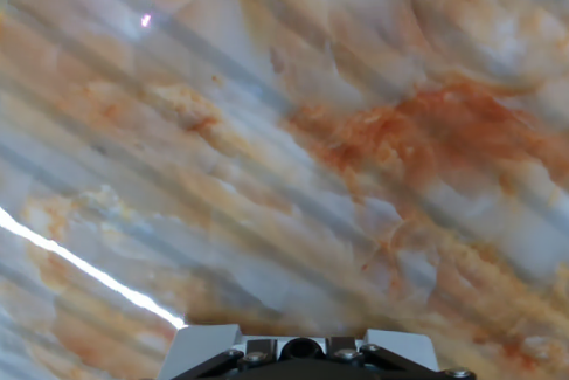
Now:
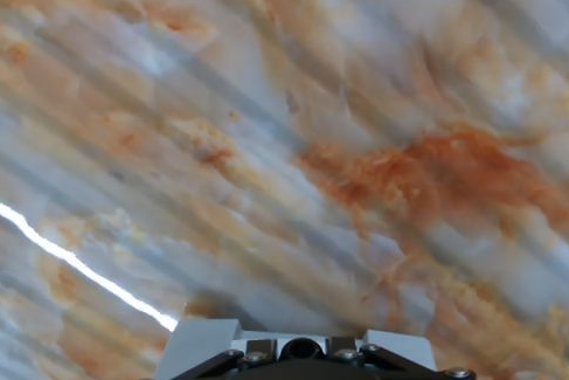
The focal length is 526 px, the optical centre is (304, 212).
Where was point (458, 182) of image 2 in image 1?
[454, 138]
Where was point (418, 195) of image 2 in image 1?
[413, 154]
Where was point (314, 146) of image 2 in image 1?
[302, 107]
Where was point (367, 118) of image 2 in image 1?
[355, 74]
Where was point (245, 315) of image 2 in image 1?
[241, 290]
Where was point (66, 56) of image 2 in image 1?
[40, 25]
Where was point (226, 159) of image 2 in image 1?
[211, 126]
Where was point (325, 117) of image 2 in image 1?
[311, 75]
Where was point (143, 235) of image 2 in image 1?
[131, 212]
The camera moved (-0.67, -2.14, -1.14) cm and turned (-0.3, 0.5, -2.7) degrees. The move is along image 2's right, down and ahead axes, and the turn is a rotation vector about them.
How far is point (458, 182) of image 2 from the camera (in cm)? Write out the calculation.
Match in image 1: (454, 138)
Lens distortion: small
Corrected for the turn = (454, 138) rotated by (0.3, -0.5, 2.7) degrees = (453, 142)
Shift in y = 142 - 182 = -40 px
Pixels from centre = 142 - 212 = -70 px
Depth = (focal length * move down - pixels from centre * move ahead) / shift = (526 * (-2.14) - (-70) * (-1.14)) / (-40) = (-1125.64 - 79.8) / (-40) = -1205.44 / (-40) = 30.1 cm
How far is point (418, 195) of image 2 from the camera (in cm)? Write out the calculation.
Match in image 1: (413, 154)
Lens distortion: small
Corrected for the turn = (413, 154) rotated by (0.3, -0.5, 2.7) degrees = (411, 156)
Shift in y = 156 - 195 = -39 px
Pixels from centre = 156 - 212 = -56 px
Depth = (focal length * move down - pixels from centre * move ahead) / shift = (526 * (-2.14) - (-56) * (-1.14)) / (-39) = (-1125.64 - 63.84) / (-39) = -1189.48 / (-39) = 30.5 cm
